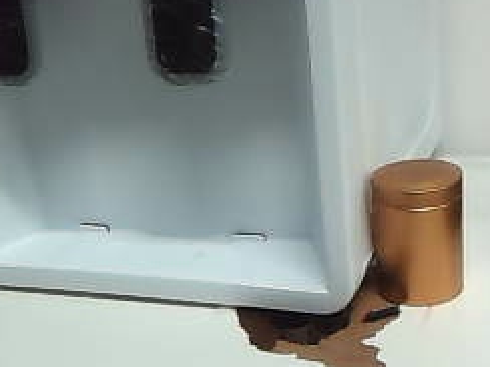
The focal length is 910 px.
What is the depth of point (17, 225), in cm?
55.8
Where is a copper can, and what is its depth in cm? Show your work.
Position in the image: (414, 205)
Edge pixels: (414, 161), (418, 303)
Size in pixels = √((418 - 414)² + (303 - 161)²) = 142 px
Physical size ≈ 7.4 cm
Depth = focal length · physical size / size in pixels = 910 · 7.4 / 142 = 47.4 cm
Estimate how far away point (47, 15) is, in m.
0.483
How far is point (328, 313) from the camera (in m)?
0.472
